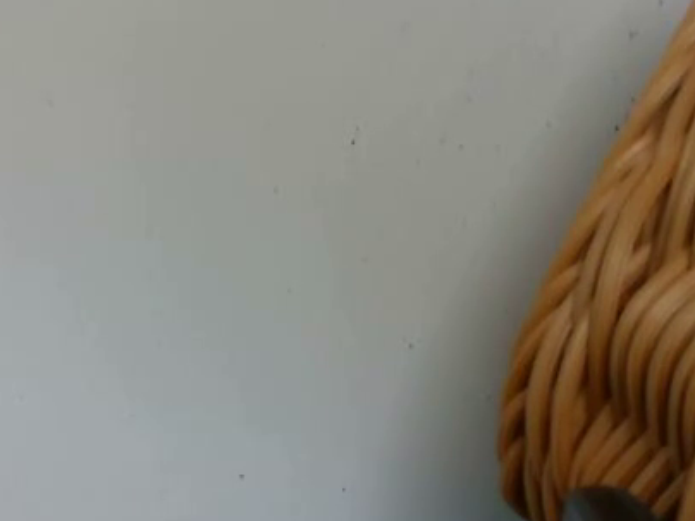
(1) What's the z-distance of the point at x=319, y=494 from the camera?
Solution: roughly 0.231 m
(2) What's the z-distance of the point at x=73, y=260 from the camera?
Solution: roughly 0.190 m
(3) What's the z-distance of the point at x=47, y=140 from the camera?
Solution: roughly 0.184 m
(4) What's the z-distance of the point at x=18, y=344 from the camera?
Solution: roughly 0.187 m
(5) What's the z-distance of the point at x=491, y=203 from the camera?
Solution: roughly 0.242 m
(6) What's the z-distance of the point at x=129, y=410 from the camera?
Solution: roughly 0.202 m
